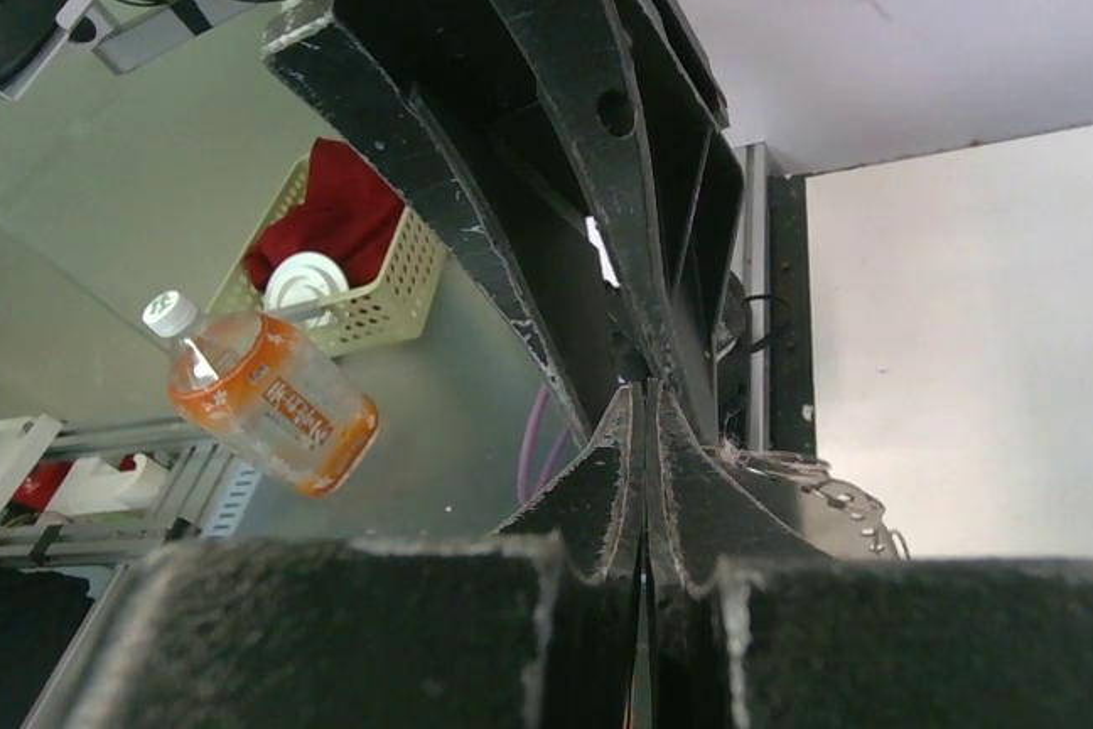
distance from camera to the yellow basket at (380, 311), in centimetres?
67.8cm

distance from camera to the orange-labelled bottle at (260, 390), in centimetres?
53.3cm

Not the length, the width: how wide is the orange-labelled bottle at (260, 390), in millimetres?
97mm

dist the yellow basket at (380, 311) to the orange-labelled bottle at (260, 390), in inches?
6.4in

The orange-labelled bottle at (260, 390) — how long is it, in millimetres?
195mm

